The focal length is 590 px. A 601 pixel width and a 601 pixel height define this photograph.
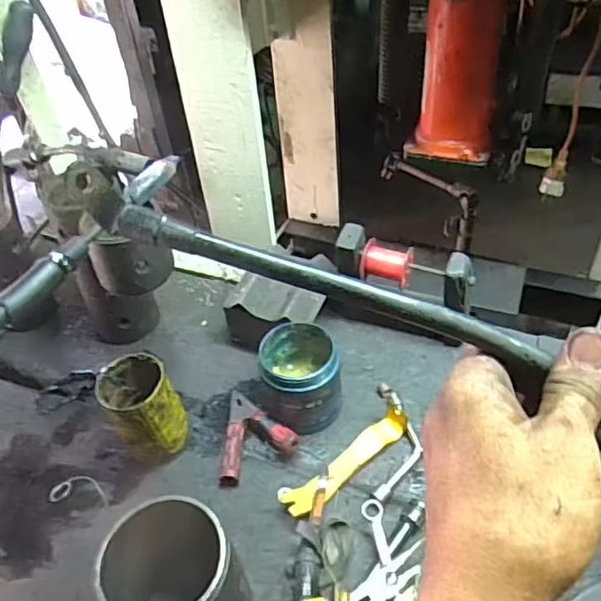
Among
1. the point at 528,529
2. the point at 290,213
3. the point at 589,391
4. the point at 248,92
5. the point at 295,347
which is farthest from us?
the point at 290,213

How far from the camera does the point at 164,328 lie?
2.798 ft

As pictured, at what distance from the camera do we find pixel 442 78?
0.85 meters

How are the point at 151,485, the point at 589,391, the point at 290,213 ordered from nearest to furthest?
1. the point at 589,391
2. the point at 151,485
3. the point at 290,213

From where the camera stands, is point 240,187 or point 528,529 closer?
point 528,529

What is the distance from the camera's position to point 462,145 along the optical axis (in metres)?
0.90

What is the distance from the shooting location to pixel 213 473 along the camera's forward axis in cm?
67.6

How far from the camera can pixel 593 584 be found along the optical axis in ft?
1.78

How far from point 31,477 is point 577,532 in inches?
26.34

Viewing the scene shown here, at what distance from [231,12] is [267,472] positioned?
58.8 cm

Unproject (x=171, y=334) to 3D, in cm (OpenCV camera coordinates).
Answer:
(-18.3, 4.9, 83.7)

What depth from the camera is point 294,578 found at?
566mm

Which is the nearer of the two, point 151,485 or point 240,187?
point 151,485

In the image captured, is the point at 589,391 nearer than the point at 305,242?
Yes

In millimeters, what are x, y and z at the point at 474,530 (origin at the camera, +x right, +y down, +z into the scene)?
(64, 84, 216)

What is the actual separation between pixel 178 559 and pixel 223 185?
2.026ft

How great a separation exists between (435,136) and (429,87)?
0.243ft

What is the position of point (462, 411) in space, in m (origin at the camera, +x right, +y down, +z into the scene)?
(0.067, 0.046, 0.245)

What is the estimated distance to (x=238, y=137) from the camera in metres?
0.92

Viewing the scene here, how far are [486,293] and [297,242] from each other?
51.1 cm

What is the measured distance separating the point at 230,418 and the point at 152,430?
104 mm

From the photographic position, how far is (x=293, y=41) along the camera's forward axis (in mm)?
1108

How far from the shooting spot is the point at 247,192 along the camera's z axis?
1000 millimetres
